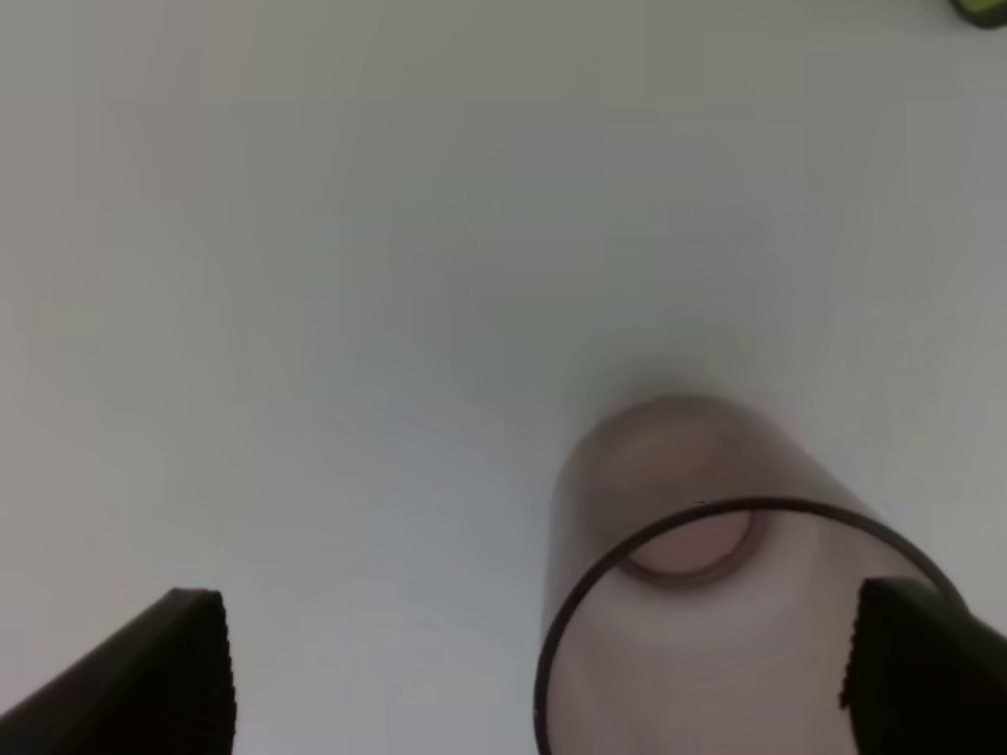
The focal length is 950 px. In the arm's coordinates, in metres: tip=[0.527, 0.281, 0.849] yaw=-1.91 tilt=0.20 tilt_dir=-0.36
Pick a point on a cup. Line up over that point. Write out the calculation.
Cup: at (708, 582)
Going straight down, the gripper lands at: (522, 418)
Offset right in the picture ~ 0.048 m
Offset up in the picture ~ -0.045 m
Picture right, in the arm's axes = (cos(yaw), sin(yaw)) = (cos(-1.91), sin(-1.91)) = (-0.333, -0.943)
Picture up, in the arm's axes = (-sin(yaw), cos(yaw)) = (0.943, -0.333)
Move = offset right * picture right + offset up * picture up = 0.048 * (-0.333, -0.943) + (-0.045) * (0.943, -0.333) = (-0.058, -0.030) m
Goal = tip + move = (0.527, 0.281) + (-0.058, -0.030) = (0.469, 0.251) m
Distance to move = sqrt((-0.058)**2 + (-0.030)**2) = 0.065 m
Already lined up (within 0.02 m)? 0.065 >= 0.02, so no
